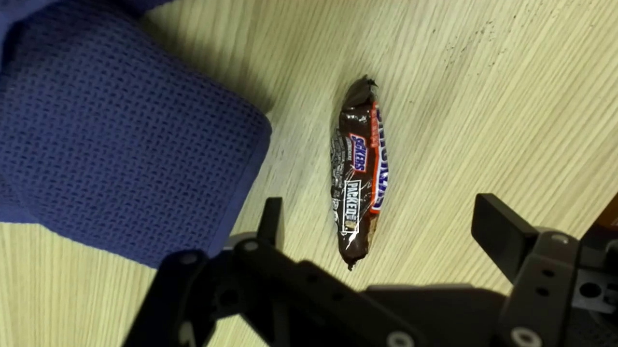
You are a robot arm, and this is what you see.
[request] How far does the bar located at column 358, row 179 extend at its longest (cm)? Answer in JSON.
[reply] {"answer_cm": 12}
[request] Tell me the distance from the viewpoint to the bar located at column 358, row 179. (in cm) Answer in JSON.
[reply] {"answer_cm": 22}
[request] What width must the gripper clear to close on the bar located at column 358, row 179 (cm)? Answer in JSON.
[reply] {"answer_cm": 3}
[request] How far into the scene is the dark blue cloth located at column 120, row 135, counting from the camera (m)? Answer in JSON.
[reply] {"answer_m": 0.18}
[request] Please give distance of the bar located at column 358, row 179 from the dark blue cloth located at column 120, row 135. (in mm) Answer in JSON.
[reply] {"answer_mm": 132}
